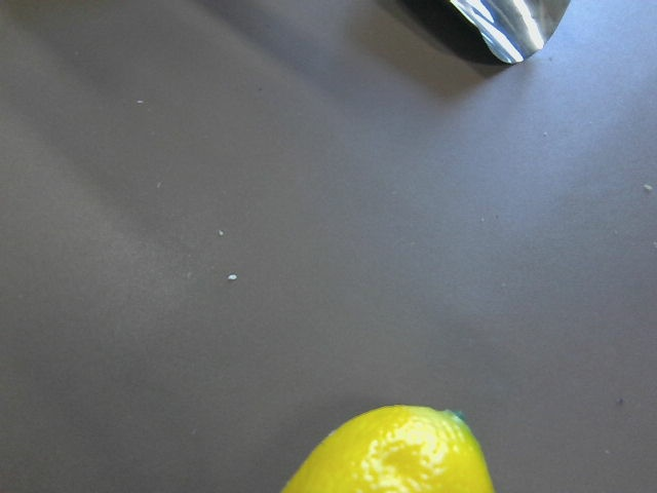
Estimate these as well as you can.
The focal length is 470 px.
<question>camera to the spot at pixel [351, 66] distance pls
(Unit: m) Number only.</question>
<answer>0.276</answer>
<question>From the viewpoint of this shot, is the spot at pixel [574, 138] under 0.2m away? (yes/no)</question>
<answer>no</answer>
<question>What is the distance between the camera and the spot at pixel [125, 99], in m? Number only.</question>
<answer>0.263</answer>
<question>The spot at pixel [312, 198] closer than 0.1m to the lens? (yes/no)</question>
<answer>no</answer>
